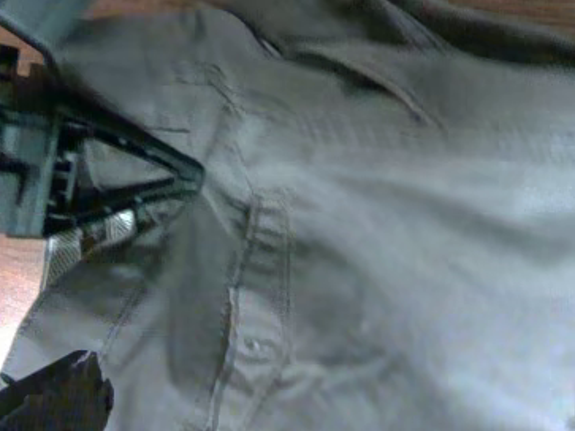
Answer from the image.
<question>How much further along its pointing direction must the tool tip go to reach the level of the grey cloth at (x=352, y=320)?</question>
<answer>~14.2 centimeters</answer>
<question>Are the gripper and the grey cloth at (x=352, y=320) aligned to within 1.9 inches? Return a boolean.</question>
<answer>false</answer>
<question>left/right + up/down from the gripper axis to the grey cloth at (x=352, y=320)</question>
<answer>0.4 centimeters to the right; 9.9 centimeters down</answer>
